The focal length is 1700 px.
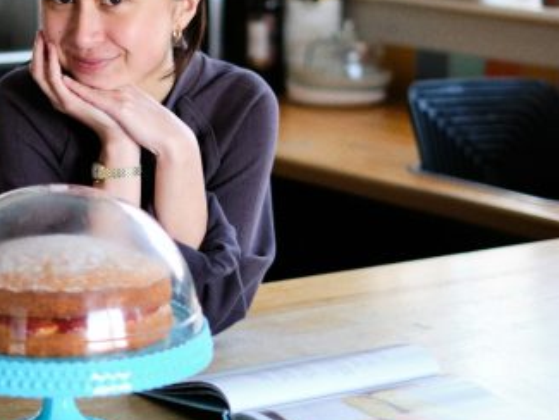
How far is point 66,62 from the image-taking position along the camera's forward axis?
190 centimetres

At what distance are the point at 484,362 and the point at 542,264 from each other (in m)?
0.49

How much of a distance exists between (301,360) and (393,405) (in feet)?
0.53

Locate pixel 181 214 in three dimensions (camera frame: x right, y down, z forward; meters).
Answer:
(-0.11, 0.00, 1.90)

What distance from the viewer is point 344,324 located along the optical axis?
202 cm

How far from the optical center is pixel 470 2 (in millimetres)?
3707

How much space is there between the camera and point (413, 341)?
1956 millimetres

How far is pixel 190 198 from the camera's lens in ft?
6.20

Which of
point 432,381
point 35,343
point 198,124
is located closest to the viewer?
point 35,343

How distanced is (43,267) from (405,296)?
0.84 metres

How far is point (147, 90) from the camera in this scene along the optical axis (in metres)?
2.06

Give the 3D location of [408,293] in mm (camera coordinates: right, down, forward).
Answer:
(162, 105, 2167)

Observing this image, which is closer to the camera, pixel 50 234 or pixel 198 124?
pixel 50 234

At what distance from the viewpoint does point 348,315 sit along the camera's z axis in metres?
2.06

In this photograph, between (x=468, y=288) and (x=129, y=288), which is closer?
(x=129, y=288)

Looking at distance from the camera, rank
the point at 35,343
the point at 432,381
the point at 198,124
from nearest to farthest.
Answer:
the point at 35,343 < the point at 432,381 < the point at 198,124

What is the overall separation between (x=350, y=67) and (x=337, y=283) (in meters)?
1.67

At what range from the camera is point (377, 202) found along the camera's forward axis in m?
3.10

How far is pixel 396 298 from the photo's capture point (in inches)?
84.3

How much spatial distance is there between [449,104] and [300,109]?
0.65 m

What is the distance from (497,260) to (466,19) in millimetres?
1516

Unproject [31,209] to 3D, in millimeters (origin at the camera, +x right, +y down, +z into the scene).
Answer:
(-213, -1, 1453)
